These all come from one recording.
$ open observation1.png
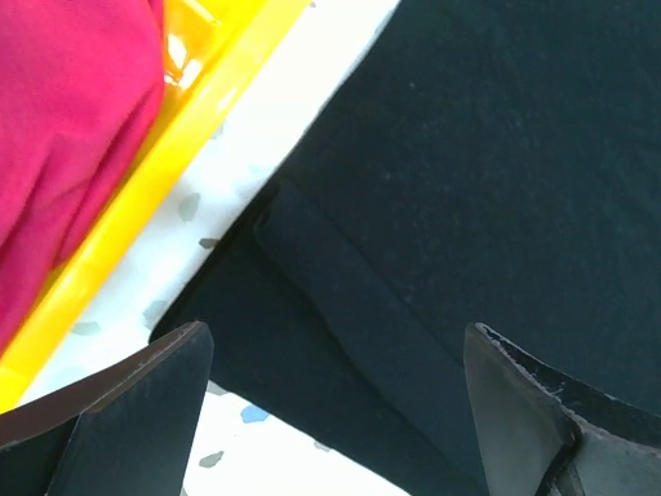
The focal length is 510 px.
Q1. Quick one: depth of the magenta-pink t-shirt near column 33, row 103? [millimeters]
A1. 157 mm

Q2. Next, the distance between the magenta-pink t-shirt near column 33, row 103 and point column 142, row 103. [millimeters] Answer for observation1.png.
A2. 31 mm

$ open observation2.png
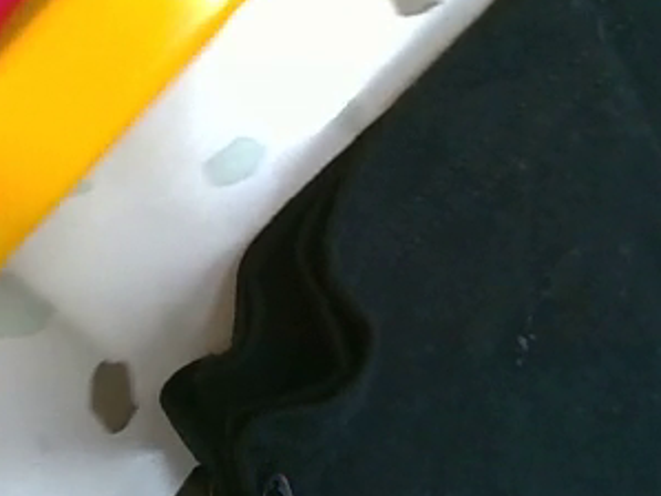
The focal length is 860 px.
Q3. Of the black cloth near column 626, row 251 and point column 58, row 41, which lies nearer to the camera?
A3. Point column 58, row 41

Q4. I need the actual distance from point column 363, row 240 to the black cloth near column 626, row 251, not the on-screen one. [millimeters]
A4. 55 mm

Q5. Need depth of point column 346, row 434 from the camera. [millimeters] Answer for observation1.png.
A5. 273 mm

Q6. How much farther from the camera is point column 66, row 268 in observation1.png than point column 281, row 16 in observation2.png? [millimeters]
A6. 22 mm

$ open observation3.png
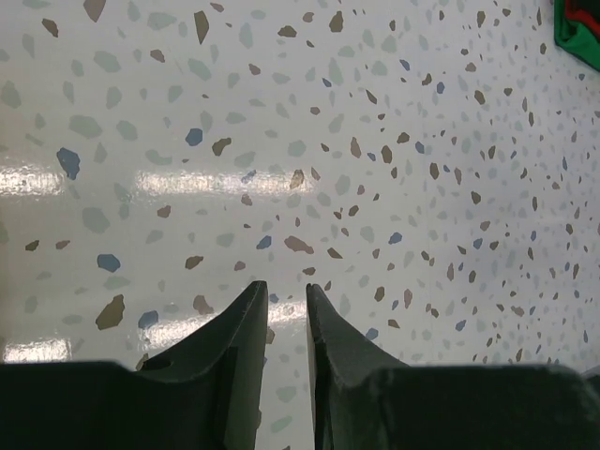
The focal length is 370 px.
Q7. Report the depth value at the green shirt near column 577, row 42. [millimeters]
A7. 531 mm

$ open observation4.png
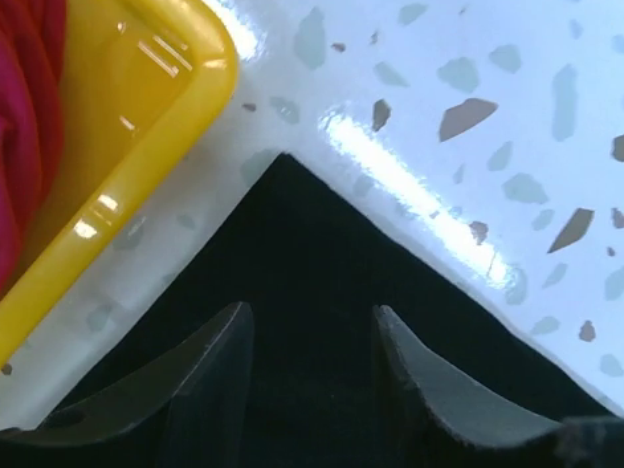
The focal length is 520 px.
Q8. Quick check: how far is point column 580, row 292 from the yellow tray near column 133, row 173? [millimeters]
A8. 203 mm

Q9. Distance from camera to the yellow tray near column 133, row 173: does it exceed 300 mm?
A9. No

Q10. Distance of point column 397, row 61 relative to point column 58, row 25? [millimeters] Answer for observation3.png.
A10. 307 mm

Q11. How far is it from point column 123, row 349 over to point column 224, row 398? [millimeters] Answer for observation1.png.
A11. 53 mm

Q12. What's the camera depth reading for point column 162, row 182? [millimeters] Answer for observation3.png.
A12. 277 mm

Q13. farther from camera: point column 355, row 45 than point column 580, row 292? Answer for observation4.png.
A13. No

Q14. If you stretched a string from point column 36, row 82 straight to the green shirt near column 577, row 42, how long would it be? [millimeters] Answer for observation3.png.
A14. 670 mm

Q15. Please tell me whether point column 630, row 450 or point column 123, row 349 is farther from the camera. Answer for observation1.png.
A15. Point column 123, row 349

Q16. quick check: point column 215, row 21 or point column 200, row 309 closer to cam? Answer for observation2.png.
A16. Point column 215, row 21

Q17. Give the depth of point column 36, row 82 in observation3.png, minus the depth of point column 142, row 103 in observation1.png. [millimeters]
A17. 77 mm

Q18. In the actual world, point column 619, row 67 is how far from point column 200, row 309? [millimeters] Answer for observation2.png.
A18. 87 mm

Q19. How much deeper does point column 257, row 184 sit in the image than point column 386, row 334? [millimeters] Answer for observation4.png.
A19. 90 mm

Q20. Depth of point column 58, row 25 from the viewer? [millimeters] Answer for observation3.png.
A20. 246 mm

